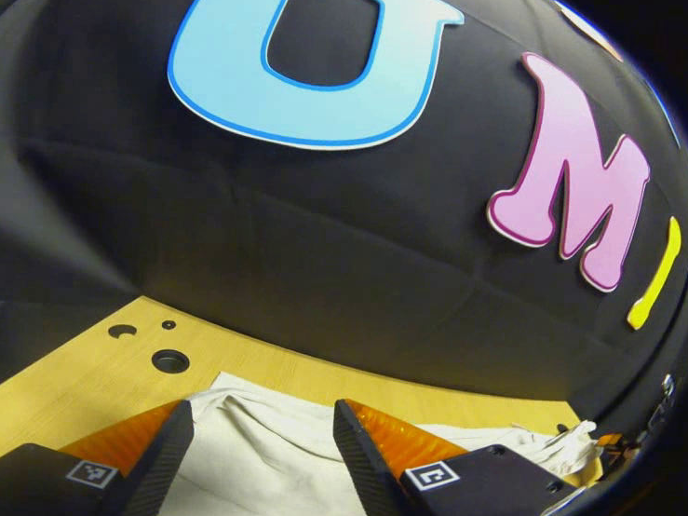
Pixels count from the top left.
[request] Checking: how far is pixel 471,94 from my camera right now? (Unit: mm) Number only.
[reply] 258
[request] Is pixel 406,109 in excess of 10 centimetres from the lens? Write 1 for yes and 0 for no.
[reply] 1
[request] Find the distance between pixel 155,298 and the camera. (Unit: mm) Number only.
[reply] 427
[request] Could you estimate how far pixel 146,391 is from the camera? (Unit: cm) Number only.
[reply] 26.4
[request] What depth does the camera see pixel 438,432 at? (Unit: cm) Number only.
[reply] 37.5
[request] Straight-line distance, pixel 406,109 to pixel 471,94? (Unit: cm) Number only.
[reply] 8.5
